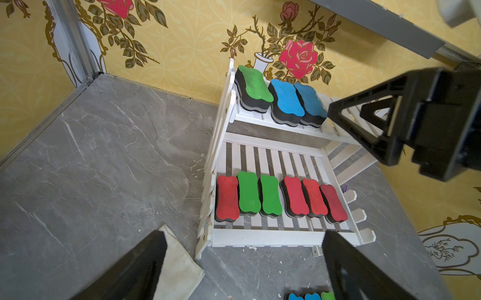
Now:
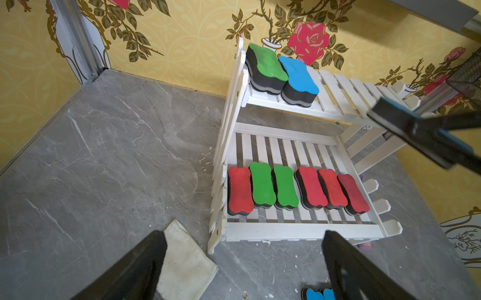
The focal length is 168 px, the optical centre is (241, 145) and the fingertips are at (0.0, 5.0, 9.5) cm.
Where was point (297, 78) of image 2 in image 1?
[286, 102]
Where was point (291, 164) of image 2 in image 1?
[277, 174]
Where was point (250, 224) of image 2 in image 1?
[236, 231]
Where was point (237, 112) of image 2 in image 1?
[225, 126]
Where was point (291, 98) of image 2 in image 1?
[279, 118]
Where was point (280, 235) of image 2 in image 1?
[264, 241]
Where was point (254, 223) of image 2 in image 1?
[239, 229]
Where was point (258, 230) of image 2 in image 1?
[243, 236]
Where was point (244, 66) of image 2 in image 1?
[234, 86]
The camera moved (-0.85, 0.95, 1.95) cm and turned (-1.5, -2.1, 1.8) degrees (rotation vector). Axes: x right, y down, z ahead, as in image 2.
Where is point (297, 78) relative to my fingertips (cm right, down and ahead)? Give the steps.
Match in image 1: (286, 102)
Lens distortion: small, but non-square pixels can throw off triangulation
Estimated depth ~ 19.3 cm
Right of the camera ~ 6.4 cm
Down from the camera ~ -7.2 cm
From the fingertips = (right, down, depth) - fingertips = (6.4, -7.2, 19.3) - (0.0, 5.0, 9.5) = (6.4, -12.2, 9.8) cm
Is that point where the fingertips would close? no
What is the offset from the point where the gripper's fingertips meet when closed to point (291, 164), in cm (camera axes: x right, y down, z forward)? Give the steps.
Match in image 1: (277, 174)
Lens distortion: small
With the camera's turn undone = (277, 174) rotated by (1.5, 2.1, -1.8) degrees = (284, 168)
Shift in x = 284 - 291 = -7 px, too small to triangulate
Estimated depth ~ 34.1 cm
Right of the camera ~ 10.1 cm
Down from the camera ~ 3.6 cm
From the fingertips = (right, down, depth) - fingertips = (10.1, 3.6, 34.1) - (0.0, 5.0, 9.5) = (10.1, -1.4, 24.6) cm
Is that point where the fingertips would close? no
